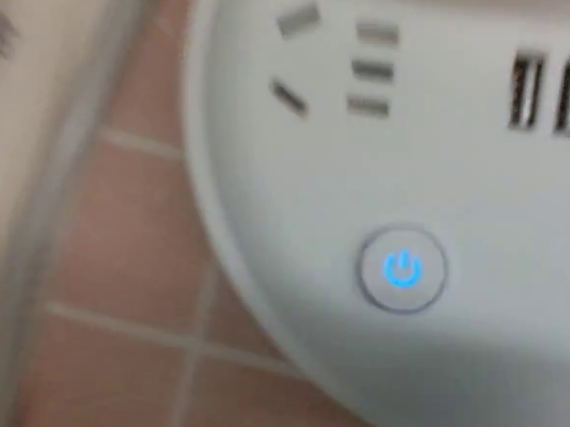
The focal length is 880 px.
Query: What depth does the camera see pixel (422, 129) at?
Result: Depth: 15.5 centimeters.
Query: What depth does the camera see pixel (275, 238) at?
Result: Depth: 16.2 centimeters.
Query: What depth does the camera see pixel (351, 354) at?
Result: Depth: 16.3 centimeters.
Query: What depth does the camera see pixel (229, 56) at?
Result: Depth: 16.0 centimeters.
